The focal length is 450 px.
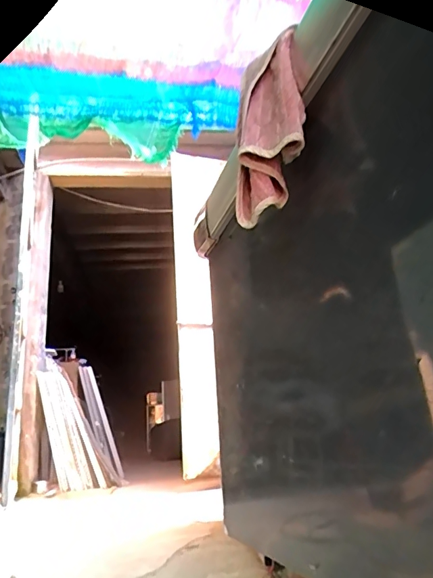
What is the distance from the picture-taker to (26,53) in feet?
8.001

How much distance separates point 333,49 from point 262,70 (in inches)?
3.23

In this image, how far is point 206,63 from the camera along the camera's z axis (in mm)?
2564

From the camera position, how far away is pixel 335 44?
402 millimetres

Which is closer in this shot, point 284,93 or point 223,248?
point 284,93

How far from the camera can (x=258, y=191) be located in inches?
17.53

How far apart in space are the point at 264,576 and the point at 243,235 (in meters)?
1.268

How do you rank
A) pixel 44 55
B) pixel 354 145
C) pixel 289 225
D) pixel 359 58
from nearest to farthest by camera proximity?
pixel 359 58 < pixel 354 145 < pixel 289 225 < pixel 44 55

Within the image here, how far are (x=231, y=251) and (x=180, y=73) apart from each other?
7.233 feet

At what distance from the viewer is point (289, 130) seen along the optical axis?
417 mm

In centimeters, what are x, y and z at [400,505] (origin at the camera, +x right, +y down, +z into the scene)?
(43.8, 51.6, 107.5)

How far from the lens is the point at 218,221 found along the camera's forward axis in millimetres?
714

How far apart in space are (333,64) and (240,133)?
10.7 cm

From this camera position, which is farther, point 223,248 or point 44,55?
point 44,55

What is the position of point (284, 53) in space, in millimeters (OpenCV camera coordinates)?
(70, -243, 467)

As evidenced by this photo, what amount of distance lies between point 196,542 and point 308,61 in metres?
2.408

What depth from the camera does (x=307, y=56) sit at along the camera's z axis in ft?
1.435

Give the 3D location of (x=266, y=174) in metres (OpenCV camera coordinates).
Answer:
(0.050, -0.113, 0.448)

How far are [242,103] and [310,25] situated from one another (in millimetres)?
96

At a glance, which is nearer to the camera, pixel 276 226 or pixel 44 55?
pixel 276 226

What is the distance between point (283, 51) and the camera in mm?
469

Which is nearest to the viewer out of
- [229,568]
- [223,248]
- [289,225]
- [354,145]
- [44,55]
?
[354,145]

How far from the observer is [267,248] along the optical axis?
58.7cm
